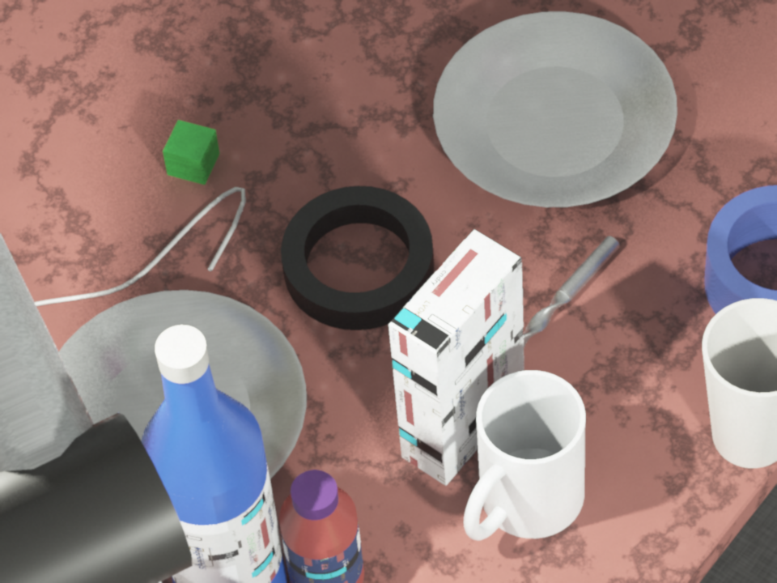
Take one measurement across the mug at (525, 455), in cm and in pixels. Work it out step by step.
Real size ~ 6.9 cm
Opposite edges: (478, 455), (584, 456)
Apparent size = sqrt((584 - 478)**2 + (456 - 455)**2) = 106 px
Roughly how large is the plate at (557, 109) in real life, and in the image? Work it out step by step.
Real size ~ 17.9 cm
Opposite edges: (434, 109), (676, 109)
Apparent size = 676 - 434 = 242 px
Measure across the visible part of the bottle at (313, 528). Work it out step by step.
Real size ~ 5.0 cm
Opposite edges: (281, 533), (358, 523)
Apparent size = sqrt((358 - 281)**2 + (533 - 523)**2) = 78 px
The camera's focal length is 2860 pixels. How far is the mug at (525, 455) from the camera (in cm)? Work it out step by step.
Depth = focal length * real size / apparent size = 2860 * 6.9 / 106 = 186.2 cm
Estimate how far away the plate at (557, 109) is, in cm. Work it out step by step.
Depth = focal length * real size / apparent size = 2860 * 17.9 / 242 = 211.5 cm
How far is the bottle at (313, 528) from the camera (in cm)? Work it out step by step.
Depth = focal length * real size / apparent size = 2860 * 5.0 / 78 = 183.3 cm
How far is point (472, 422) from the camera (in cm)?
194.5
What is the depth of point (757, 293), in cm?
198.4
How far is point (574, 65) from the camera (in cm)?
215.5
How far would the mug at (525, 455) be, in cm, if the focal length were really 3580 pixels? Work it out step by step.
Depth = focal length * real size / apparent size = 3580 * 6.9 / 106 = 233.0 cm
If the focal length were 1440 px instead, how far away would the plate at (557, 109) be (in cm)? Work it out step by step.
Depth = focal length * real size / apparent size = 1440 * 17.9 / 242 = 106.5 cm
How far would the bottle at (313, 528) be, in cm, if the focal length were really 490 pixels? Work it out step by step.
Depth = focal length * real size / apparent size = 490 * 5.0 / 78 = 31.4 cm
